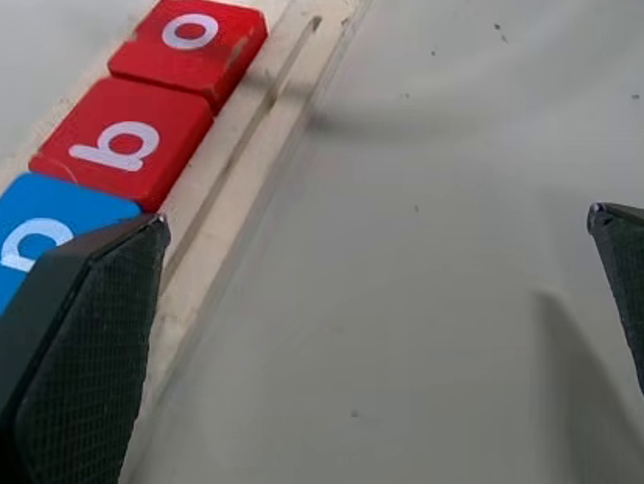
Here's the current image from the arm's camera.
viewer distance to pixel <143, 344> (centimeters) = 9.4
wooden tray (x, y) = <273, 81>
